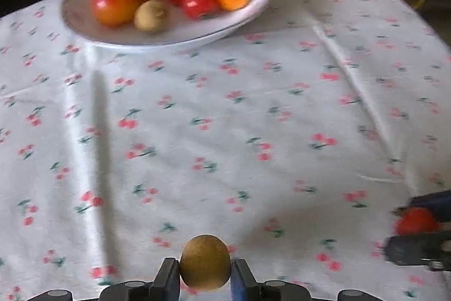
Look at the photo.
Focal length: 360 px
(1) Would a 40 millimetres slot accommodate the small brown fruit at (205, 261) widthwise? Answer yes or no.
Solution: yes
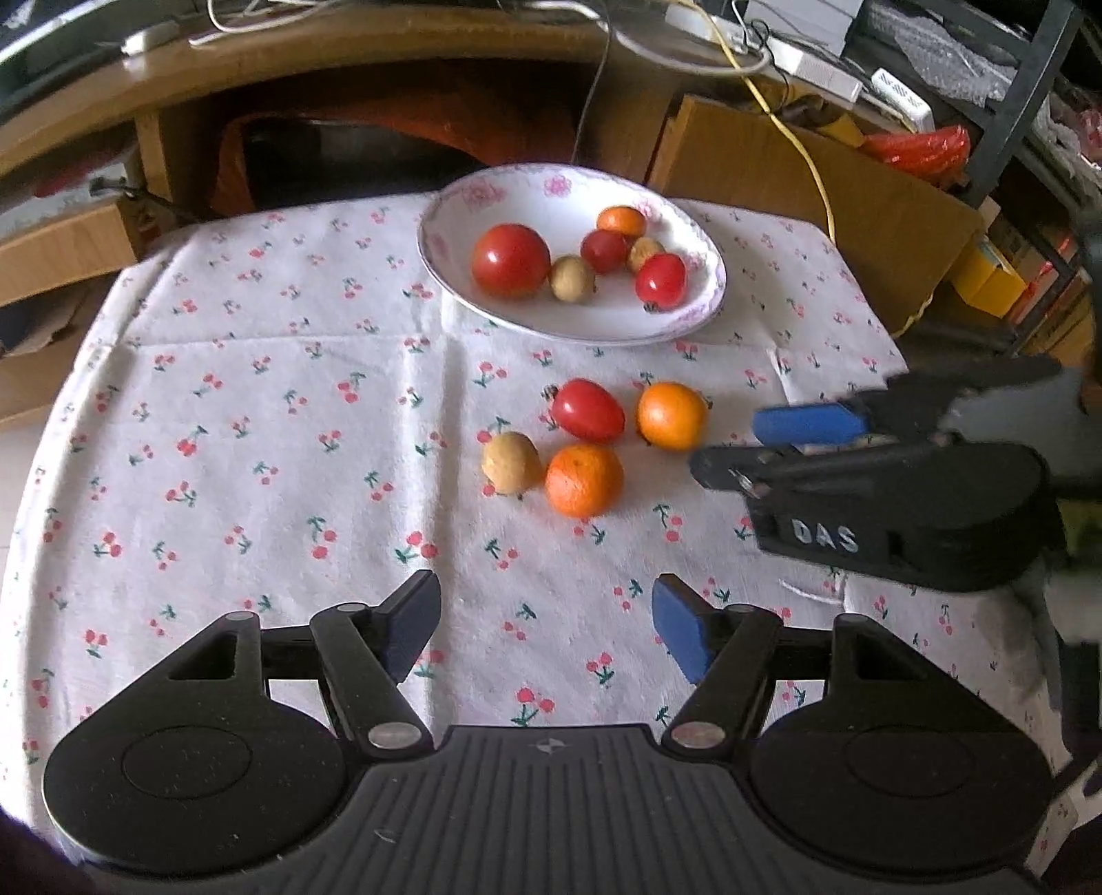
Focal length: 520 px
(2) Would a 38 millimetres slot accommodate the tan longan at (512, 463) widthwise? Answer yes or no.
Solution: yes
